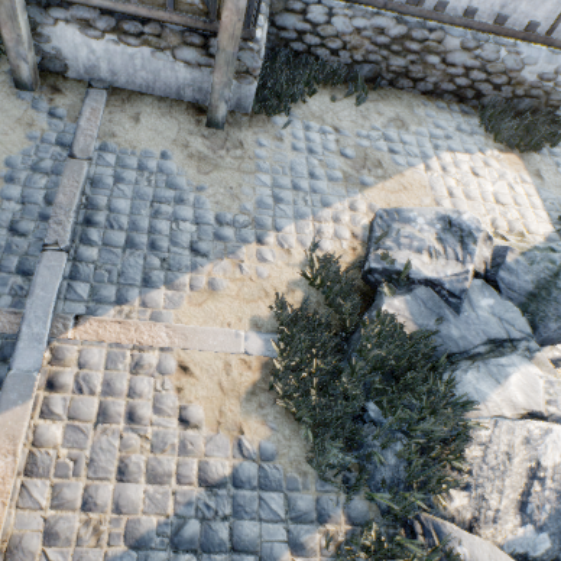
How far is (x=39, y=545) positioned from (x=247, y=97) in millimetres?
5949

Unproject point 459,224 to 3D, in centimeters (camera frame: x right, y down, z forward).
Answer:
(198, -60, 567)

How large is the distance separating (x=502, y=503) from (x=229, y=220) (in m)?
4.01

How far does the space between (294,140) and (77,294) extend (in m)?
3.82

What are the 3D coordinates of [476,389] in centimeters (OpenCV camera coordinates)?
(190, 111, 483)

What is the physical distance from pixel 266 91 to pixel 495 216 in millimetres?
3645

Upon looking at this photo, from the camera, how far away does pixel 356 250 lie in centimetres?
589

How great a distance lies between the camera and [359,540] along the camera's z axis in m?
3.75

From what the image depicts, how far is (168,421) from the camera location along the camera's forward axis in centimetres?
406

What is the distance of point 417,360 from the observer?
15.5 feet

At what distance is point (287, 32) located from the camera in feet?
24.4

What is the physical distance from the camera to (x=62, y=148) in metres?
5.65

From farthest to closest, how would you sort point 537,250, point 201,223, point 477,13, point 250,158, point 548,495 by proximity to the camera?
point 477,13, point 250,158, point 537,250, point 201,223, point 548,495

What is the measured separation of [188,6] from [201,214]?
2.54m

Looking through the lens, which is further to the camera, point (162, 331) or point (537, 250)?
point (537, 250)

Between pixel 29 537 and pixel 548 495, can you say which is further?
pixel 548 495

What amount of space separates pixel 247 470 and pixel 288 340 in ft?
4.53

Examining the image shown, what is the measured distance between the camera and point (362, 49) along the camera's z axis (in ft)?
25.2

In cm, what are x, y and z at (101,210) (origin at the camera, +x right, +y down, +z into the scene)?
(-210, -81, 525)

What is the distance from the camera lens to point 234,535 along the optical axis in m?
3.67

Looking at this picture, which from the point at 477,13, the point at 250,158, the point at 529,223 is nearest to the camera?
the point at 250,158

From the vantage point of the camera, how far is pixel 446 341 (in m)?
5.07
